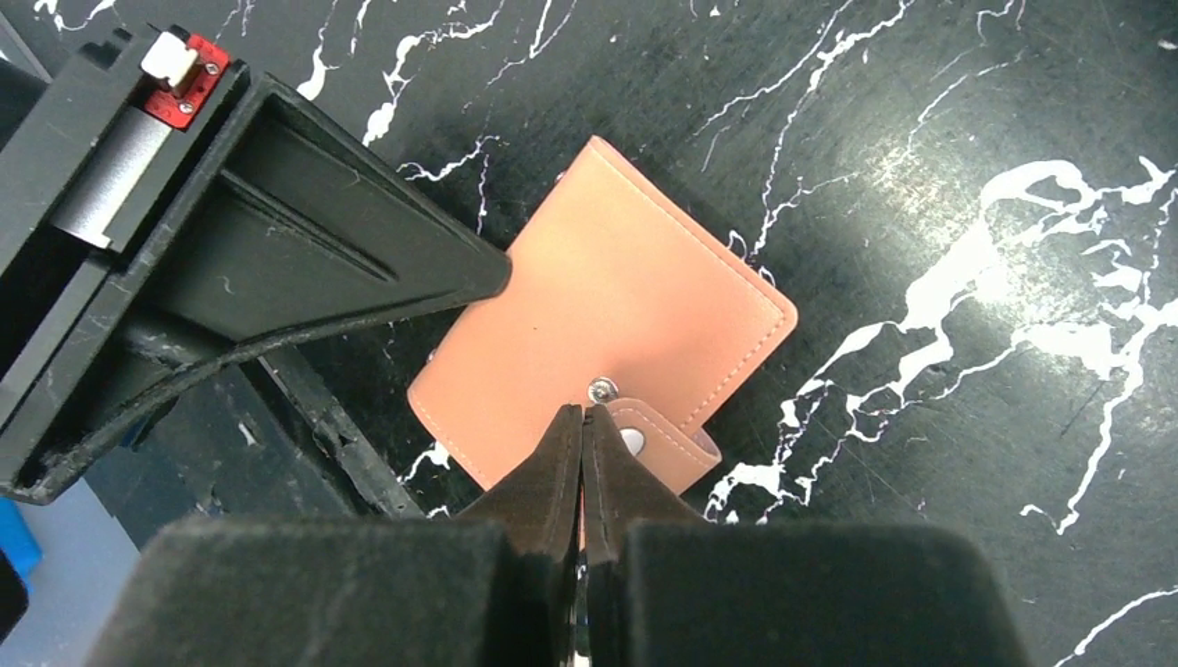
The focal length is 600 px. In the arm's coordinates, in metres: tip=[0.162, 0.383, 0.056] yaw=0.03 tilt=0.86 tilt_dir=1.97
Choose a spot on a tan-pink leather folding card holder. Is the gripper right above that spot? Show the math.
Tan-pink leather folding card holder: at (631, 323)
Spot straight below the gripper: (613, 400)
Error right in the picture: about 0.006 m
Error up in the picture: about 0.022 m
Picture right, in the arm's axes = (cos(yaw), sin(yaw)) = (cos(0.03), sin(0.03)) = (1.000, 0.030)
Picture up, in the arm's axes = (-sin(yaw), cos(yaw)) = (-0.030, 1.000)
Move = error right * picture right + error up * picture up = 0.006 * (1.000, 0.030) + 0.022 * (-0.030, 1.000) = (0.005, 0.022) m
Target = tip + move = (0.162, 0.383) + (0.005, 0.022) = (0.167, 0.405) m
Distance to move = sqrt(0.005^2 + 0.022^2) = 0.023 m
Lined up (within 0.02 m)? 0.023 >= 0.02, so no
